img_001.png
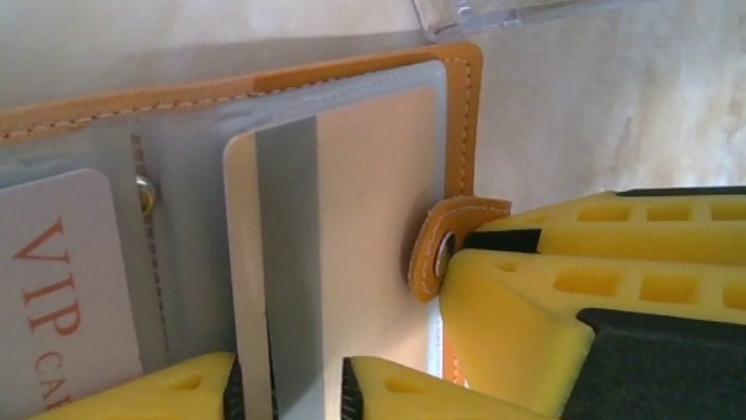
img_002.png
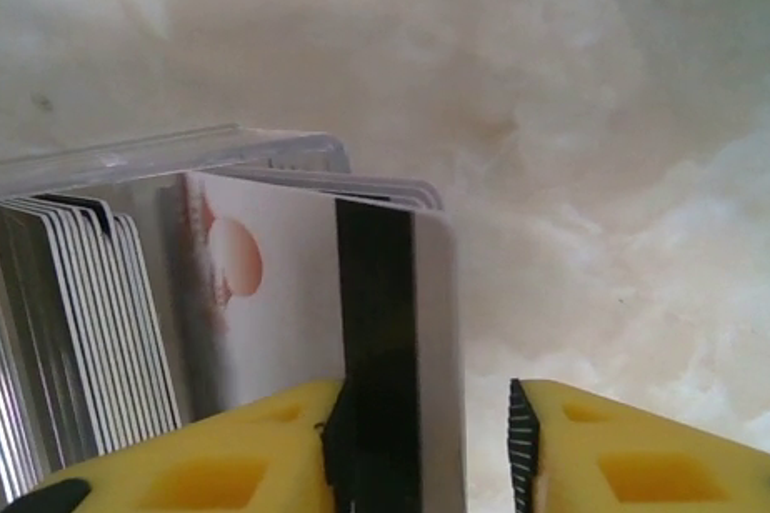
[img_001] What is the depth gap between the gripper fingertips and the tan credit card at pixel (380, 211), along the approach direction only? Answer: Around 1 inch forward.
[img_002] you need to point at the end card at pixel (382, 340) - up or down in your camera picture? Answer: Up, toward the end card at pixel (382, 340).
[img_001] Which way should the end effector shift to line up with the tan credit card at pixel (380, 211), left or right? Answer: Right, that's it.
